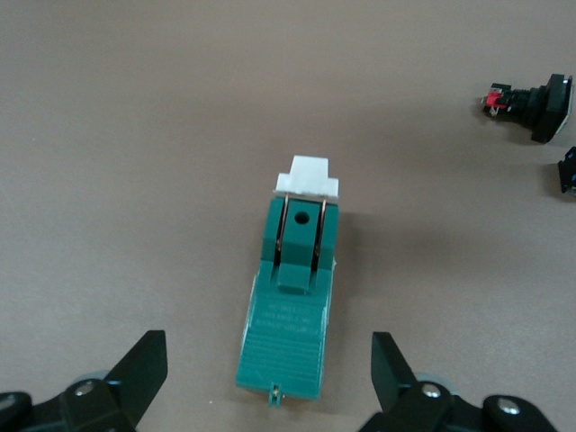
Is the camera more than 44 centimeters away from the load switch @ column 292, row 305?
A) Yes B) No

B

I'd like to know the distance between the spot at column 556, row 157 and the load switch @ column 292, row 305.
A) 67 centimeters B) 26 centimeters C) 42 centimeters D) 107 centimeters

B

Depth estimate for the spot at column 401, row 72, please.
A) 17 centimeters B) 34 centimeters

B

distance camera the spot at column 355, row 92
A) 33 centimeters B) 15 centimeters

A

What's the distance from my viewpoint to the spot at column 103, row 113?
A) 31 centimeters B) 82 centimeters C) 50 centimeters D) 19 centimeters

A

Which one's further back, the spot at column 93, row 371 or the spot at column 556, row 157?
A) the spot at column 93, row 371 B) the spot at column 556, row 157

B

